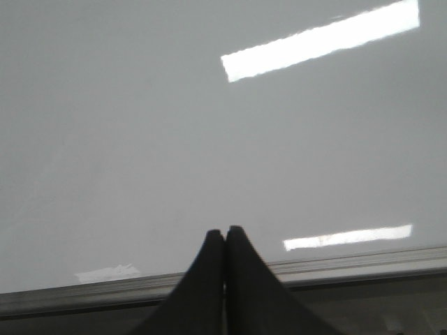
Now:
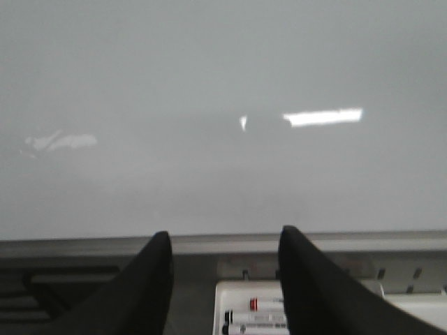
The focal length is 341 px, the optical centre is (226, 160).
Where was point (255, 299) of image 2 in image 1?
out of view
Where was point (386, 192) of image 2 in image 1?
[409, 201]
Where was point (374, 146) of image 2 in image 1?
[385, 156]
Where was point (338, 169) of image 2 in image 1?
[353, 183]
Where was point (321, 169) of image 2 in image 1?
[336, 184]
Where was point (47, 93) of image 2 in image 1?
[89, 144]
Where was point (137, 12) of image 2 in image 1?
[164, 74]
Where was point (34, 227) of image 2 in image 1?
[60, 271]
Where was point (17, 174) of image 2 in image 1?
[53, 218]
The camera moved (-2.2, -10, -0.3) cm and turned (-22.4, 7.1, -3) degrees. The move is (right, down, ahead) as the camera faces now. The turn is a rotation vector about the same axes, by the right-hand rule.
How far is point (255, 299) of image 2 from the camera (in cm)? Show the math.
Match in image 1: out of view, so can't triangulate
Depth by eye ≈ 42.2 cm
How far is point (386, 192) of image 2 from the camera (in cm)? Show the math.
Match in image 1: (409, 201)
Lens distortion: small
With the camera's turn undone = (409, 201) rotated by (22.4, -7.1, 3) degrees = (362, 75)
Shift in y = 75 - 192 = -117 px
Pixels from centre = 75 - 160 = -85 px
Depth = (focal length × move down - pixels from centre × move ahead) / shift = (341 × (-10) - (-85) × (-0.3)) / (-117) = (-3410 - 25.5) / (-117) = -3435.5 / (-117) = 29.4 cm
